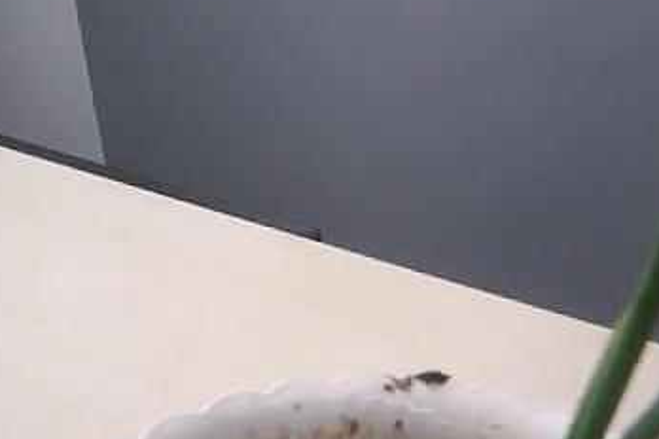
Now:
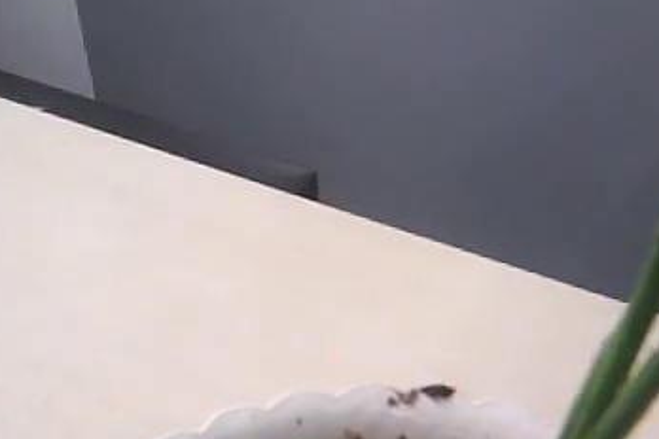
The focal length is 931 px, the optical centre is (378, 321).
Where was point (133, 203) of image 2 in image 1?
[138, 242]
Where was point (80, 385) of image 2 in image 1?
[84, 409]
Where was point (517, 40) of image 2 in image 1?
[513, 95]
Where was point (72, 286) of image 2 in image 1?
[78, 319]
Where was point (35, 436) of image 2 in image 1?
out of view
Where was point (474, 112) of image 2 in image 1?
[472, 166]
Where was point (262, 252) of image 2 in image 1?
[264, 286]
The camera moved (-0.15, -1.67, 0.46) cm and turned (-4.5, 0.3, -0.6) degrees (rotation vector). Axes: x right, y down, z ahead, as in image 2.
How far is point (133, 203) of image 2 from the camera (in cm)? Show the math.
Match in image 1: (138, 242)
Lens distortion: small
Without the rotation = (138, 242) rotated by (4.5, -0.3, 0.6) degrees = (132, 165)
Disparity in y = 165 - 203 = -38 px
Pixels from centre = 165 - 321 = -156 px
Depth = (focal length * move down - pixels from centre * move ahead) / disparity = (931 * (-1.67) - (-156) * 0.46) / (-38) = (-1554.77 - (-71.76)) / (-38) = -1483.01 / (-38) = 39.0 cm
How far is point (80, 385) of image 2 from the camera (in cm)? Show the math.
Match in image 1: (84, 409)
Lens distortion: small
Without the rotation = (84, 409) rotated by (4.5, -0.3, 0.6) degrees = (79, 333)
Disparity in y = 333 - 385 = -52 px
Pixels from centre = 333 - 321 = 12 px
Depth = (focal length * move down - pixels from centre * move ahead) / disparity = (931 * (-1.67) - 12 * 0.46) / (-52) = (-1554.77 - 5.52) / (-52) = -1560.29 / (-52) = 30.0 cm
